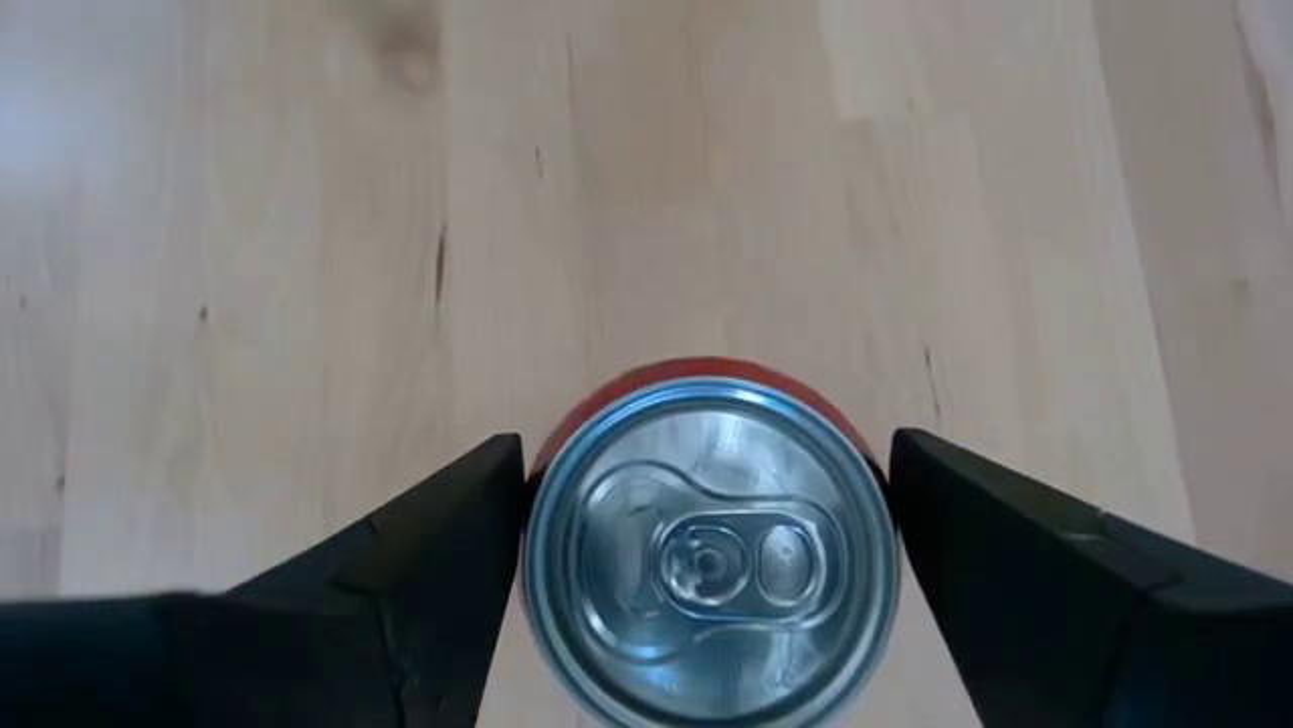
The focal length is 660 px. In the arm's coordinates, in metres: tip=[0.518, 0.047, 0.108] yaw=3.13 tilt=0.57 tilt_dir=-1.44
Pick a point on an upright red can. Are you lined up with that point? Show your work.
Upright red can: pixel (708, 547)
Going straight down, the gripper lands at: (707, 477)
Error right in the image ≈ 0.000 m
Error up in the image ≈ -0.010 m
Image right, in the arm's axes = (cos(yaw), sin(yaw)) = (cos(3.13), sin(3.13)) = (-1.000, 0.012)
Image up, in the arm's axes = (-sin(yaw), cos(yaw)) = (-0.012, -1.000)
Move = error right × image right + error up × image up = 0.000 × (-1.000, 0.012) + (-0.010) × (-0.012, -1.000) = (0.000, 0.010) m
New position = tip + move = (0.518, 0.047) + (0.000, 0.010) = (0.518, 0.057) m
Length of the move = √(0.000² + 0.010²) = 0.010 m
Lined up (within 0.02 m)? 0.010 < 0.02, so yes
